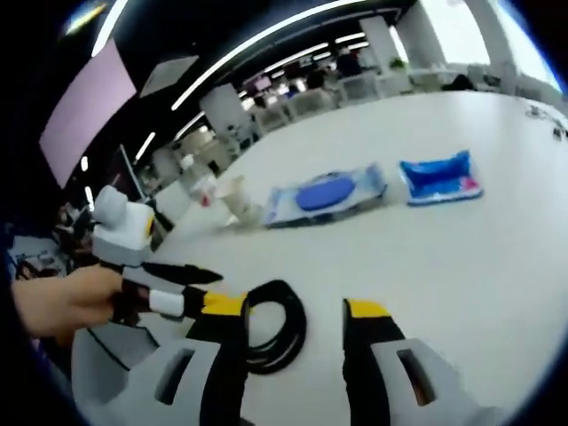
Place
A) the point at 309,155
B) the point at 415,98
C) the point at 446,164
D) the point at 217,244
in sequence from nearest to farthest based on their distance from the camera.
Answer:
the point at 446,164
the point at 217,244
the point at 309,155
the point at 415,98

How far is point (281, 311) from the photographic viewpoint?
0.191m

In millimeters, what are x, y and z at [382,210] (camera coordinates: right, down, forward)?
(122, -8, 239)

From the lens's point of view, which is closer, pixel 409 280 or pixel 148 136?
pixel 409 280

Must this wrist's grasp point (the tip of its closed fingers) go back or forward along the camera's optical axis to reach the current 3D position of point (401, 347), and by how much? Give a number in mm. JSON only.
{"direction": "back", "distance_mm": 75}

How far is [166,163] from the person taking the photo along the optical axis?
4.250m

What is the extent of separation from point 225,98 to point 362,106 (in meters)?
5.026

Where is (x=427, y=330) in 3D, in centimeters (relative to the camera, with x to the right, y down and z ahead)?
(11.5, 9.7, 10.8)

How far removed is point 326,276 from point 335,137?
1.572 ft

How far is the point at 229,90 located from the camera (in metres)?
4.210

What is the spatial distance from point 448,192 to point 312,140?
0.493 metres

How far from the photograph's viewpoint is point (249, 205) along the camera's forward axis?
1.109 feet

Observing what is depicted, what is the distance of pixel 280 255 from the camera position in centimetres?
26.2

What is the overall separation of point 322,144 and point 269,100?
301.2cm

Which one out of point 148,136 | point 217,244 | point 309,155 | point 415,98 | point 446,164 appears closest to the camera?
point 446,164

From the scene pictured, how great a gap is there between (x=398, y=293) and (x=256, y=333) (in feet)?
0.515

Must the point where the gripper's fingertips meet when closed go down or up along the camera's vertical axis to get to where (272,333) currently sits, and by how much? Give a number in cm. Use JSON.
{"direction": "down", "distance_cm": 7.0}

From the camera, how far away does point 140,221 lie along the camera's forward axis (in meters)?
0.143

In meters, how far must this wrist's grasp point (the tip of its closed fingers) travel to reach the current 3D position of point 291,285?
0.092

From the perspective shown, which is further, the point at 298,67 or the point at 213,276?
the point at 298,67

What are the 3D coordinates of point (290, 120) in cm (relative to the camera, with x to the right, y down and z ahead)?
(-3.8, -156.2, 277.2)

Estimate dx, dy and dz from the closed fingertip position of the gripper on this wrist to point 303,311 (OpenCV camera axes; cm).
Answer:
(-0.1, 4.1, 4.7)

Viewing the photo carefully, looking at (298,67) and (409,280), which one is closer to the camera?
(409,280)

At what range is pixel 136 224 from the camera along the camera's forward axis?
5.45 inches

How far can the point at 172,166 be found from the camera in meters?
4.352

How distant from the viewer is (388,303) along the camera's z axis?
0.484 ft

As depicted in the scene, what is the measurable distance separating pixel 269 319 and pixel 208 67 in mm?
4858
